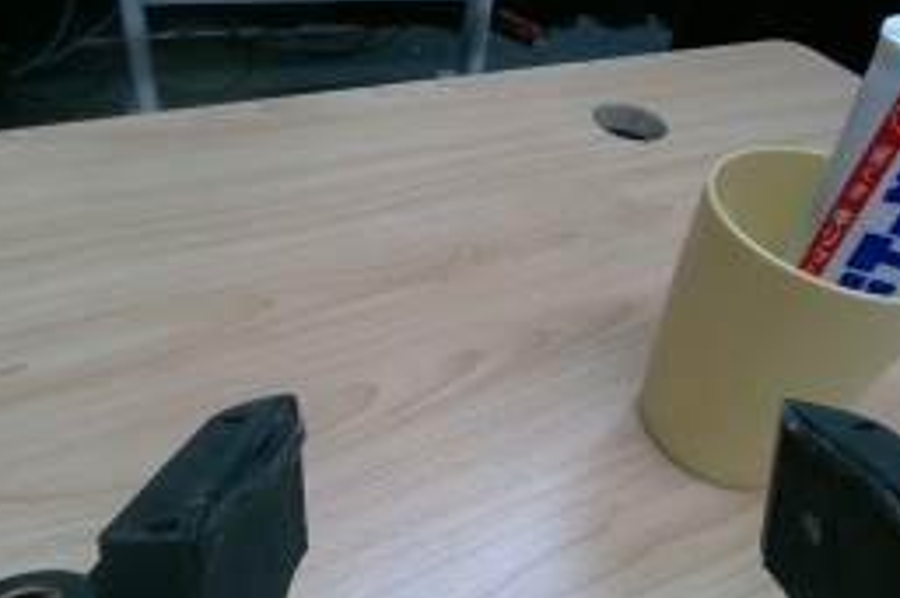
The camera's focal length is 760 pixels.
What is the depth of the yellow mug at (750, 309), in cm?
24.7
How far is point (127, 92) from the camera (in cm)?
161.0
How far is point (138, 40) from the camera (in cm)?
140.2
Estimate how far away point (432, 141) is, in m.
0.438
